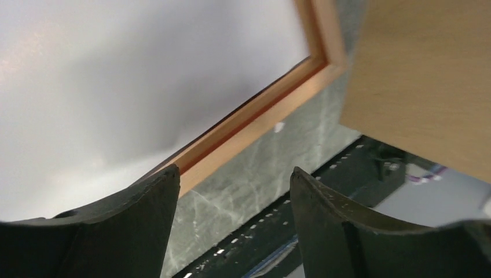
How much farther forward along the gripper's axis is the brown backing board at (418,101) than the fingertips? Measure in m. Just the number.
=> 0.021
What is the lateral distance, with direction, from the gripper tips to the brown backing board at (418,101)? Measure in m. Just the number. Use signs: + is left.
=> -0.099
